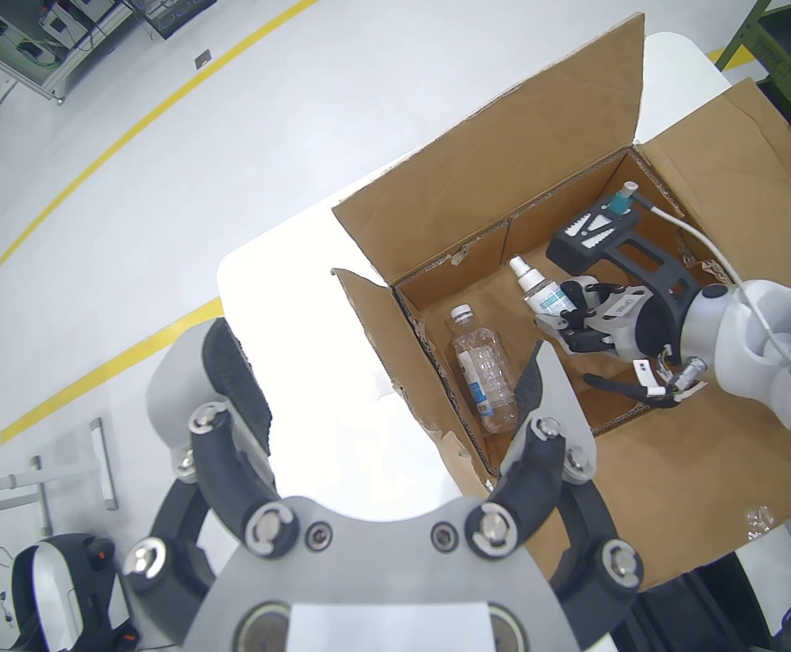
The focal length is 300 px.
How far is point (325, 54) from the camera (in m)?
1.414
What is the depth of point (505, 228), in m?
0.350
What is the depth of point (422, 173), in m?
0.254
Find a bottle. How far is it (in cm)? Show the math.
Position in the image: (479, 349)
Edge pixels: (462, 304), (508, 430)
Apparent span = sqrt((508 - 462)**2 + (430 - 304)**2) = 134 px
Physical span ~ 18.6 cm
Depth = focal length * physical span / apparent span = 300 * 18.6 / 134 = 41.6 cm
